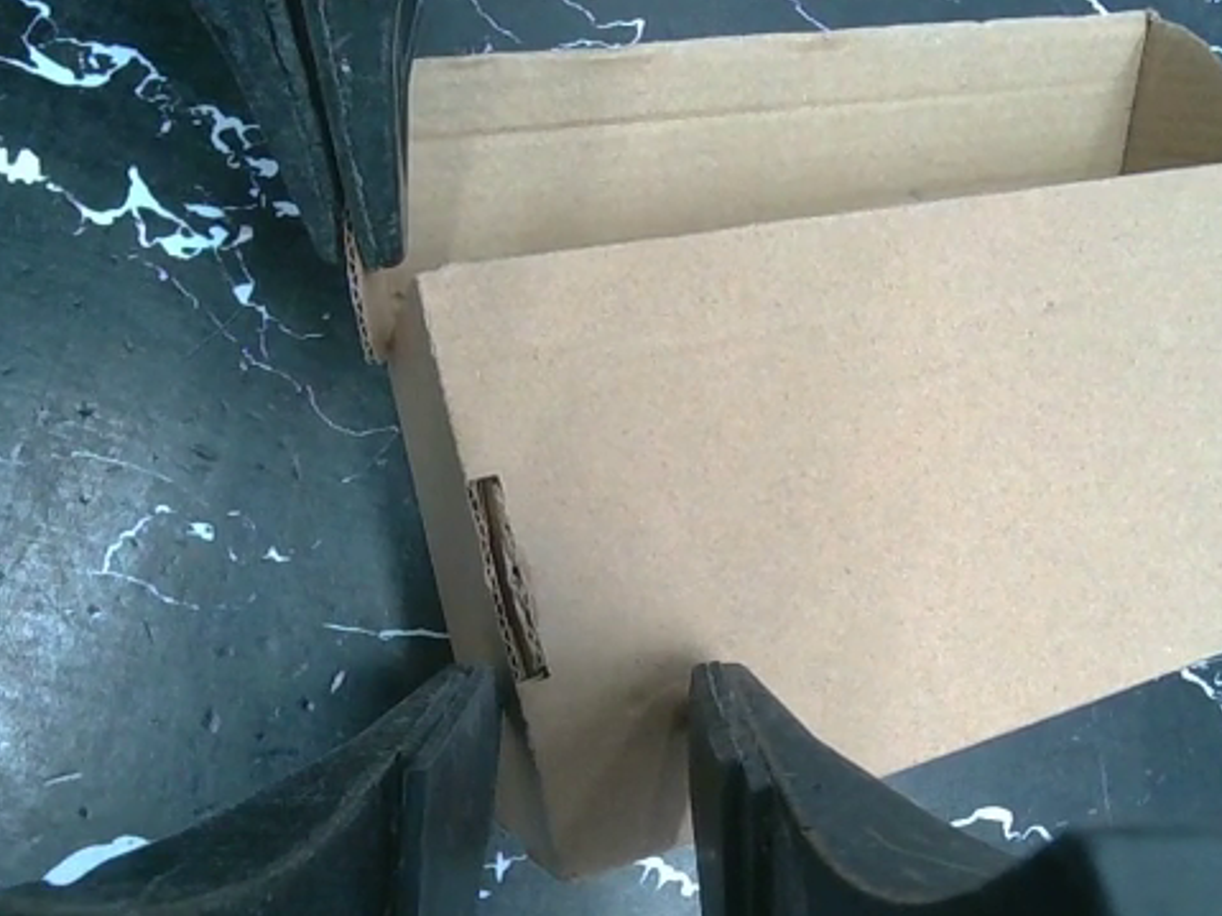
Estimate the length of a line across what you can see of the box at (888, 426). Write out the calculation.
Real size: about 14.1 cm
Opposite edges: (779, 38), (977, 741)
Size in the image = sqrt((977 - 779)^2 + (741 - 38)^2) = 730 px
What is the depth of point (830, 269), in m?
0.161
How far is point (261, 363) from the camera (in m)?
0.184
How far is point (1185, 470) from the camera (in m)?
0.184
